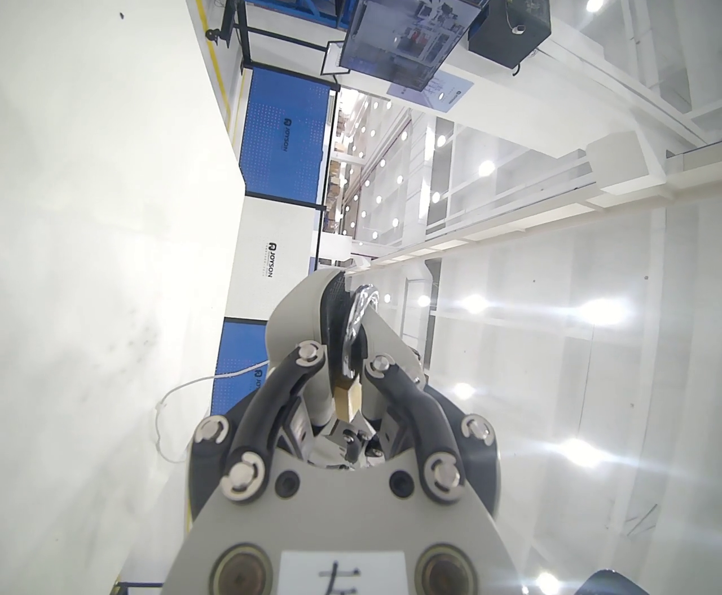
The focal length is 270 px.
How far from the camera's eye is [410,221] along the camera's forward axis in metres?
9.49

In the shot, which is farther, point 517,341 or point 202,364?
point 517,341

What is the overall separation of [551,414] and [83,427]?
798.6 cm

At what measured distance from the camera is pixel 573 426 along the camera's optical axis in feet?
18.21

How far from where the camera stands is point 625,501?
4.45 meters

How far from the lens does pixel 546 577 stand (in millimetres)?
5533

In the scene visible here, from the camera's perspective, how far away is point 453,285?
8956 millimetres

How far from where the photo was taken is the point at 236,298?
312.2 cm

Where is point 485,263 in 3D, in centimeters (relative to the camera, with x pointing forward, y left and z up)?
(781.3, -396.6, 99.1)

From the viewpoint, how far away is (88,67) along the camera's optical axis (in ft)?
0.44

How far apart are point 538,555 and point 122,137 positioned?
31.435 feet

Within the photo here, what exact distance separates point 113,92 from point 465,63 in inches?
145.67

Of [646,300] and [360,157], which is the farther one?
[360,157]

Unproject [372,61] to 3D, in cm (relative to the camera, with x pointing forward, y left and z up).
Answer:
(220.2, -18.8, 201.4)

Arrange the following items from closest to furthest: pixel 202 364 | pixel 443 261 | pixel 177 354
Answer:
pixel 177 354, pixel 202 364, pixel 443 261

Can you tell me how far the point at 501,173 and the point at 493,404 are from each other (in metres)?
6.20

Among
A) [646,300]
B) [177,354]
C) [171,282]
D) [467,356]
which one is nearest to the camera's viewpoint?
[171,282]

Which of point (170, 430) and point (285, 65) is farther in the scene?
point (285, 65)

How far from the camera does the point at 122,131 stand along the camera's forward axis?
0.18 metres

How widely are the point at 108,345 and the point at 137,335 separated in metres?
0.05

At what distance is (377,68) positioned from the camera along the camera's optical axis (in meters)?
2.26

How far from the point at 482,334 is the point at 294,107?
7.34 metres

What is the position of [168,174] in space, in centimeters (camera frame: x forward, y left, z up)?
(26.8, 18.7, 12.6)
